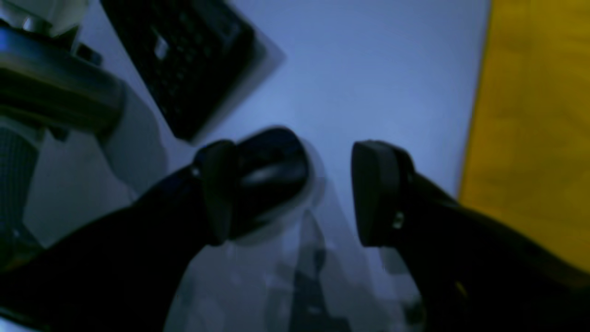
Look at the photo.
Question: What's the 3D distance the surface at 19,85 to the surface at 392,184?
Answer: About 36.9 centimetres

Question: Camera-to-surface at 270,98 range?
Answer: About 23.3 centimetres

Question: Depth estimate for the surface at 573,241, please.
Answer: About 12.2 centimetres

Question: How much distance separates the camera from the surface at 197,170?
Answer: About 8.3 centimetres

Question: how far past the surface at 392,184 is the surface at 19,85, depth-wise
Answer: About 17.0 centimetres

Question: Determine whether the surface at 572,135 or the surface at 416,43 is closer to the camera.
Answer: The surface at 572,135

